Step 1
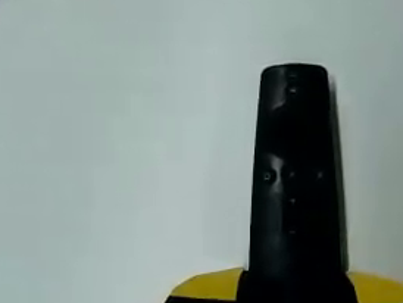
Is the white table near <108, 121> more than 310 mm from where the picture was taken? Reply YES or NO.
NO
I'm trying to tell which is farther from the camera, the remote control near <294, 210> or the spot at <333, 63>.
spot at <333, 63>
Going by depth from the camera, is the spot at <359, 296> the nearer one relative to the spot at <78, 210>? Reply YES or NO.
YES
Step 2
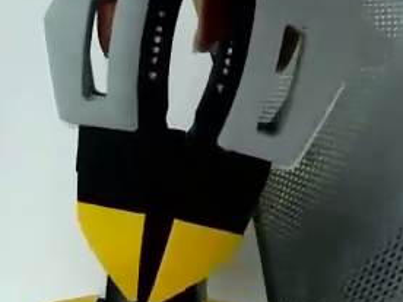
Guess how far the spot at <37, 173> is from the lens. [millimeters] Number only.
158
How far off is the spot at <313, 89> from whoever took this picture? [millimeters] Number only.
73
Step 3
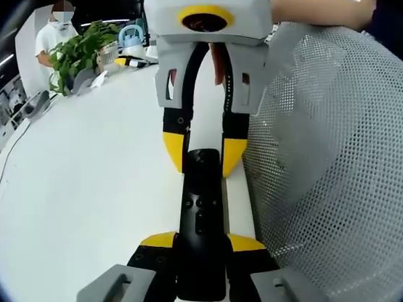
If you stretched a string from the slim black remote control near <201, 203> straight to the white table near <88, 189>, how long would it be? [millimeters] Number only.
147
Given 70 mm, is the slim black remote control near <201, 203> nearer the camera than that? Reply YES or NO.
NO
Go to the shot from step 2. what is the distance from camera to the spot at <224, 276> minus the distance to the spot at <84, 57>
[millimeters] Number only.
67
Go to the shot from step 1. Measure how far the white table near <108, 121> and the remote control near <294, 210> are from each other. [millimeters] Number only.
135
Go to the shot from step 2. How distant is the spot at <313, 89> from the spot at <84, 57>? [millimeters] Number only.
57
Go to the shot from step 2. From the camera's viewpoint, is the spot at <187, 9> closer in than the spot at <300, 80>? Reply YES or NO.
NO
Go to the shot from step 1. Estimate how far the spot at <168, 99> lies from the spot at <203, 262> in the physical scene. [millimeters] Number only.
100
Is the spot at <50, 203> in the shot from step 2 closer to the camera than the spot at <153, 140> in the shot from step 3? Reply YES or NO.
YES
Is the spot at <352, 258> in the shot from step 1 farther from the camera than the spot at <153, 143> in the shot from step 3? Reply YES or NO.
NO
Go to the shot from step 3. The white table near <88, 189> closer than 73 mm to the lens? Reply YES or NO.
NO
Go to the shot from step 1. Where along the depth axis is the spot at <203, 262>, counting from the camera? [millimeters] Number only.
140
